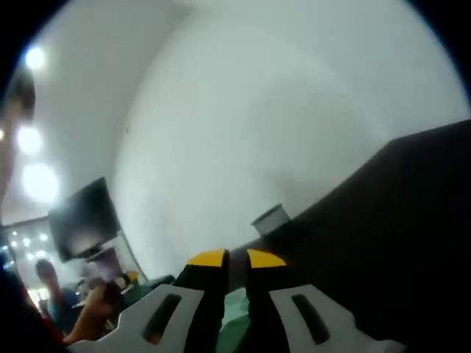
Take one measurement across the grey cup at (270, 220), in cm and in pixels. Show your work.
Real size: about 7.8 cm
Endpoints: (256, 229), (285, 211)
Size in pixels = sqrt((285 - 256)^2 + (229 - 211)^2) = 34 px
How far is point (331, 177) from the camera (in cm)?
48.9
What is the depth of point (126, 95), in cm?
121.0
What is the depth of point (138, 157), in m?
1.25
